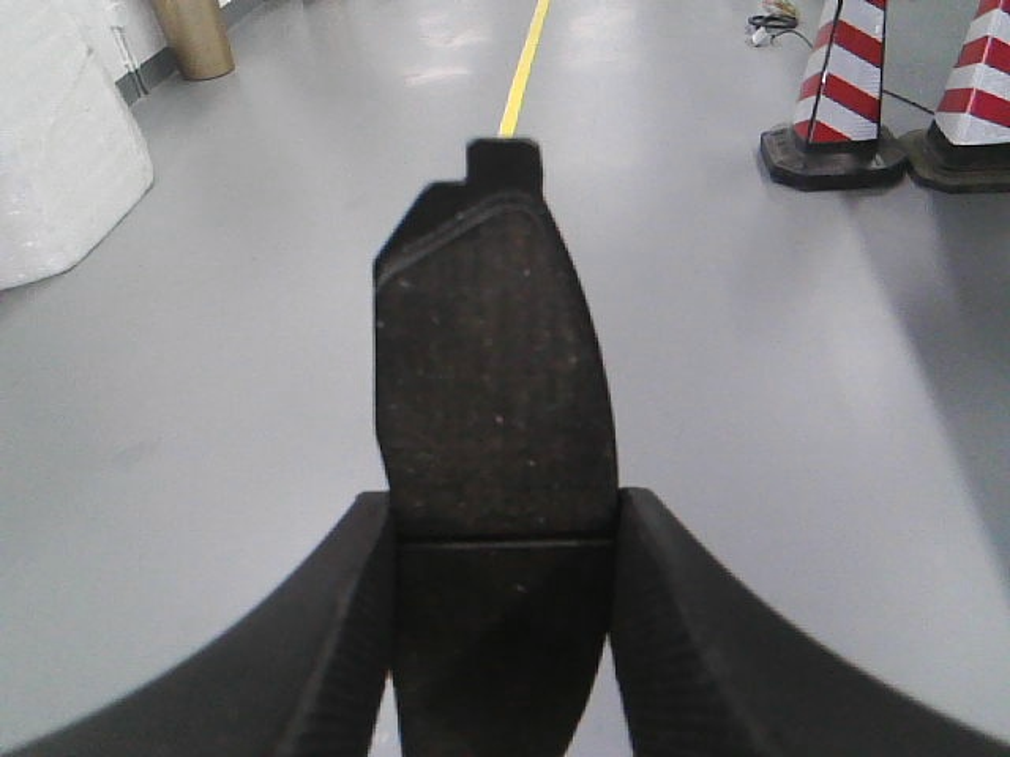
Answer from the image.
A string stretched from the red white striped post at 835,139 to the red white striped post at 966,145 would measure 33.5 cm.
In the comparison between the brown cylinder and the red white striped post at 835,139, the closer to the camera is the red white striped post.
